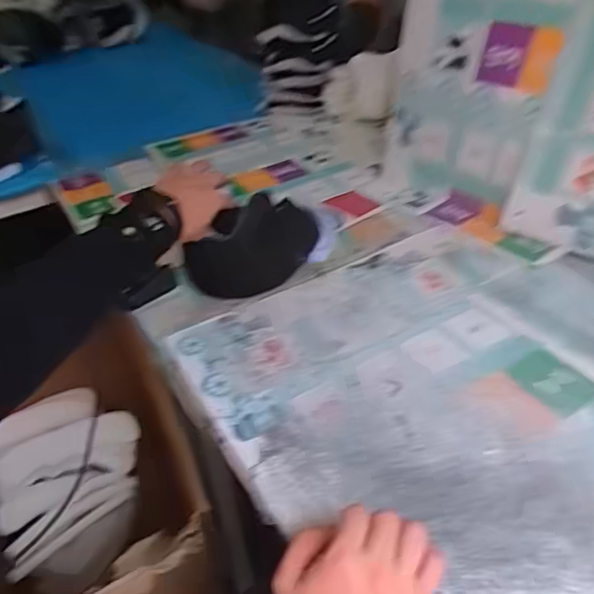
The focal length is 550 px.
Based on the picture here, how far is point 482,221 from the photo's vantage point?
2.874 ft

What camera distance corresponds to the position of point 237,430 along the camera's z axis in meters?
0.591

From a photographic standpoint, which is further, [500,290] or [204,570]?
[204,570]

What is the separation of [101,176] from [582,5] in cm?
89.4

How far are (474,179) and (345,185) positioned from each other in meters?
0.262

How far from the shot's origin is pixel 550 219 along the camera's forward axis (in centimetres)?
80.3

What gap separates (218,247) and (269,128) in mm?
675

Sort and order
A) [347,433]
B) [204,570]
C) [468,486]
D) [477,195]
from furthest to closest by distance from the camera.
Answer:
[204,570] → [477,195] → [347,433] → [468,486]

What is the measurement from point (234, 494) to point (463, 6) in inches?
38.11

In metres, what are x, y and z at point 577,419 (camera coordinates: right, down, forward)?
(0.294, 0.128, 0.575)

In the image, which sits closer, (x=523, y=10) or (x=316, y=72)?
(x=523, y=10)

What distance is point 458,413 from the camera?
1.932 ft

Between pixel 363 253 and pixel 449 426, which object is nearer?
pixel 449 426

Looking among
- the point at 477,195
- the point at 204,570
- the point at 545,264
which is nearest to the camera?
the point at 545,264

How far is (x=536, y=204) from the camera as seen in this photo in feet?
2.661

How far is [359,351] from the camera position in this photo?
67.4 centimetres

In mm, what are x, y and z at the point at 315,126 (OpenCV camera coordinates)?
(46, -423, 1370)

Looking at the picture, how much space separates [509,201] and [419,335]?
0.299 metres

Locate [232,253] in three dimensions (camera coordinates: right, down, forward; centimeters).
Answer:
(-8.9, -5.9, 75.2)

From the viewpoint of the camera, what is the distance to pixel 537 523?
484mm

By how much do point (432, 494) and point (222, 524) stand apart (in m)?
0.675

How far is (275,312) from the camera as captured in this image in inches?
29.56

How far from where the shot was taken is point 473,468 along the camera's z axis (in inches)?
21.02
